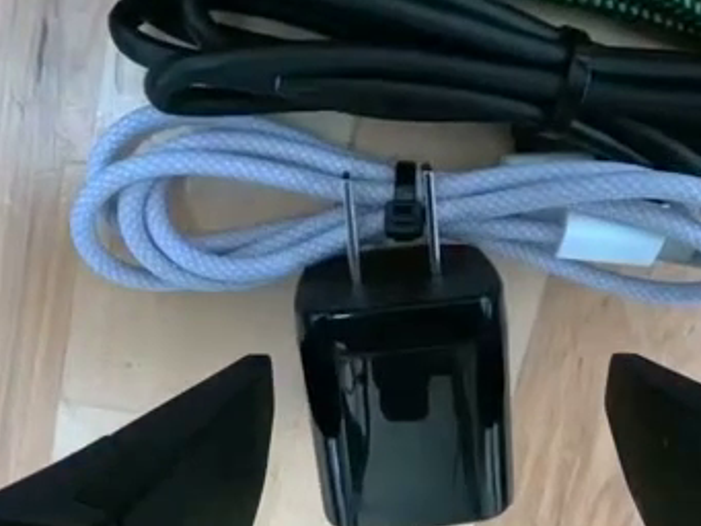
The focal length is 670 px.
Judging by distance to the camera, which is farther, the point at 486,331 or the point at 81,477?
the point at 486,331

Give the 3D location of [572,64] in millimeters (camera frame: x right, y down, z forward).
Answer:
(34, -30, 101)

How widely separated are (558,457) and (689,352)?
35 mm

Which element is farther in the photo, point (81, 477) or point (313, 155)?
point (313, 155)

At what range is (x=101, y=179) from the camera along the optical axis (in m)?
0.11

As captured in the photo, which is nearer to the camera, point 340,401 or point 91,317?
point 340,401

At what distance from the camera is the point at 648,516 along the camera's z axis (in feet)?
0.30

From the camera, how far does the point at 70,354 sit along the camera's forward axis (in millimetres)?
127

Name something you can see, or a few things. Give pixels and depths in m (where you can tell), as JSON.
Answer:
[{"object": "small black plug-in charger block", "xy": [399, 393], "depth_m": 0.098}, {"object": "coiled pale grey braided cable", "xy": [257, 218]}, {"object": "bundled black cable", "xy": [549, 89]}]

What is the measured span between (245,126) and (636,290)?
0.07m

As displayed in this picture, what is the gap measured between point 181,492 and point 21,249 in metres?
0.07

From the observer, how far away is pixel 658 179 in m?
0.10

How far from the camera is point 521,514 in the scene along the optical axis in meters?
0.14

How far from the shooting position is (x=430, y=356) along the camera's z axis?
0.10 m

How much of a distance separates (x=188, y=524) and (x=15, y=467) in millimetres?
77

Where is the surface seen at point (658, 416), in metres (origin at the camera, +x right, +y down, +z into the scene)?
(0.042, 0.021, 0.087)

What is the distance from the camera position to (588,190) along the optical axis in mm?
100

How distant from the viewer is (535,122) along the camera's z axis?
0.11 meters
